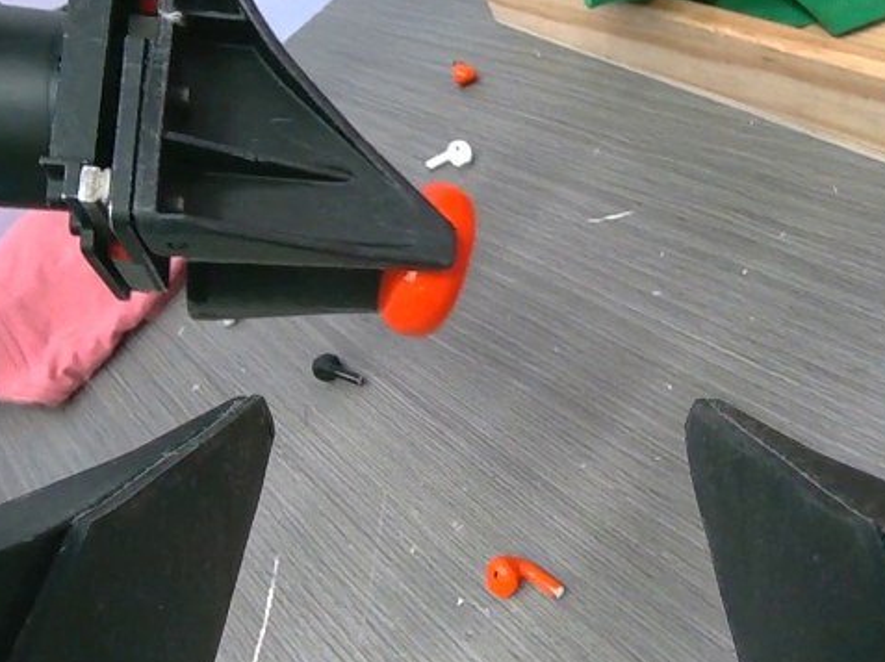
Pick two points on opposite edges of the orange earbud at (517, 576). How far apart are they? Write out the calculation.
True span ≈ 2.7 cm
Opposite edges: (487, 576), (551, 576)
Apparent span = 551 − 487 = 64 px
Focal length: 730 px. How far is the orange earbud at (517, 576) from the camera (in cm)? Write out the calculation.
Depth = focal length × true span / apparent span = 730 × 2.7 / 64 = 30.8 cm
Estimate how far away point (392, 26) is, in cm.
61.2
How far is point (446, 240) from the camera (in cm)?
20.3
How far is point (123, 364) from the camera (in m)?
0.48
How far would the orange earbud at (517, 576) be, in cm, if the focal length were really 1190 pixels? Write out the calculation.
Depth = focal length × true span / apparent span = 1190 × 2.7 / 64 = 50.2 cm
